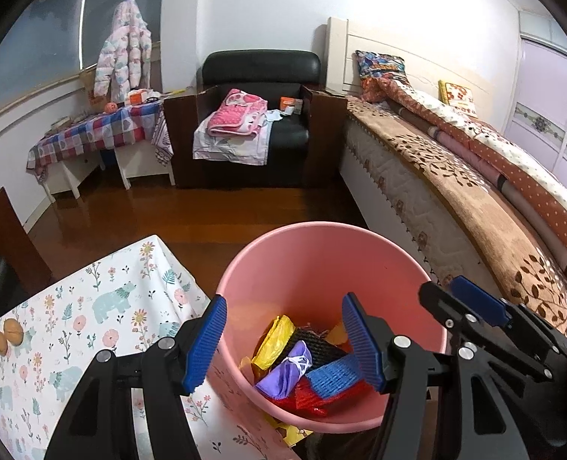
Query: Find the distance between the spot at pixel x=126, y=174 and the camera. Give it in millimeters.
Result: 1230 millimeters.
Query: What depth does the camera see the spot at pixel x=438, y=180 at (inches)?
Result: 19.5 inches.
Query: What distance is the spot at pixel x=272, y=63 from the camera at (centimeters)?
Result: 125.9 centimeters.
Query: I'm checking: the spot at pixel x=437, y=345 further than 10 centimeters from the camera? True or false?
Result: True.
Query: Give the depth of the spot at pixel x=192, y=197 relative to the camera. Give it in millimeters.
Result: 1219 millimeters.
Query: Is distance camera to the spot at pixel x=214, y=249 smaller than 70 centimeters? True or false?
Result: False.
